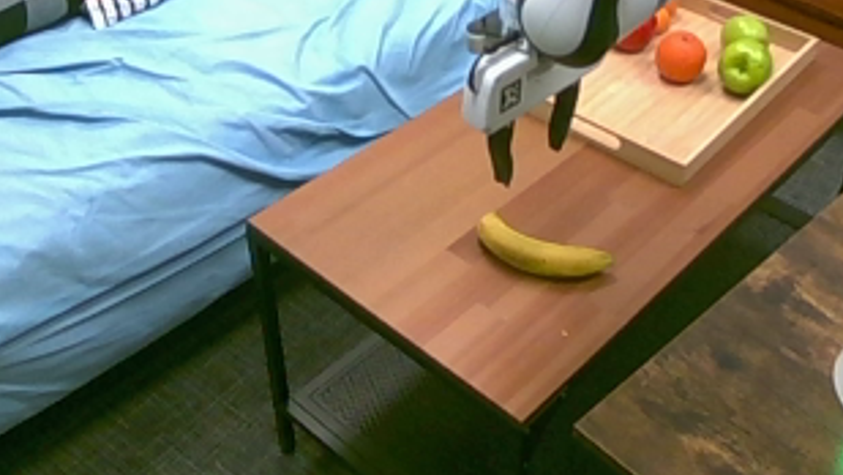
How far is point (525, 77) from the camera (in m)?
1.11
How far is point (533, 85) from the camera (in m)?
1.12
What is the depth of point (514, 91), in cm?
109.9
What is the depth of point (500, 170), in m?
1.18
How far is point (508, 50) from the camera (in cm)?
108.7
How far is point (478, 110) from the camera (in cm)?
108.5
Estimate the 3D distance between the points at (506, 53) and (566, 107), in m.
0.15
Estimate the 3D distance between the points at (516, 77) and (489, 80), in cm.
4.3
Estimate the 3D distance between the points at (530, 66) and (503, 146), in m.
0.10
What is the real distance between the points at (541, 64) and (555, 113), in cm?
11.3
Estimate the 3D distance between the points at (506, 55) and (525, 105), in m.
0.07
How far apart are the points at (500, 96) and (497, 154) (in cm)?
10.3
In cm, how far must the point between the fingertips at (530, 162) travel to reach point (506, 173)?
5.2
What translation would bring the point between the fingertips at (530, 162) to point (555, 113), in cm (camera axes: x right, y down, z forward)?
2.8, -5.5, -0.1
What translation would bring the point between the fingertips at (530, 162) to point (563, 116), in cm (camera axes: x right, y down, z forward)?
3.6, -5.2, -0.9
